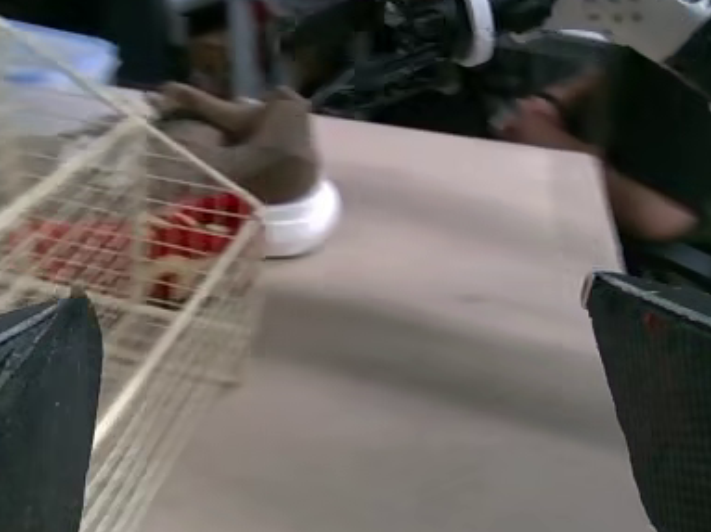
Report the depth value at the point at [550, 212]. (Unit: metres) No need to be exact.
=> Around 0.62m.
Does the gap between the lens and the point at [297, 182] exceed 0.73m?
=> No.
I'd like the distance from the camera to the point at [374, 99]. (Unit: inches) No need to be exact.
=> Around 16in.
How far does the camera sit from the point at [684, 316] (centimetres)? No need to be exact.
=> Around 8cm.
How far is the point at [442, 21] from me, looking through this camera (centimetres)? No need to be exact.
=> Around 40cm.
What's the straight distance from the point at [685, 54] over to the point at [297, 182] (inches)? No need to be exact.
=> Around 9in.
